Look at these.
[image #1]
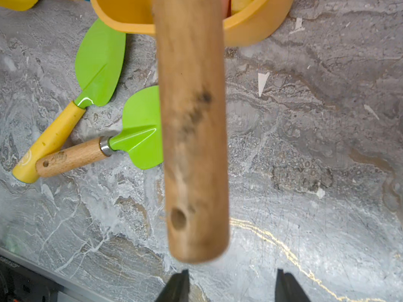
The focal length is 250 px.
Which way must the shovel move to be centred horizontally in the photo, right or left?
right
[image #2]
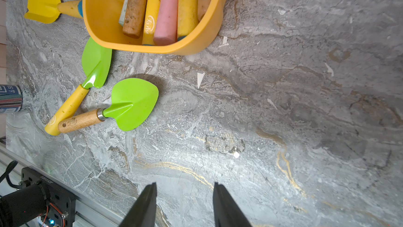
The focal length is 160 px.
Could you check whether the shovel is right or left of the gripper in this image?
left
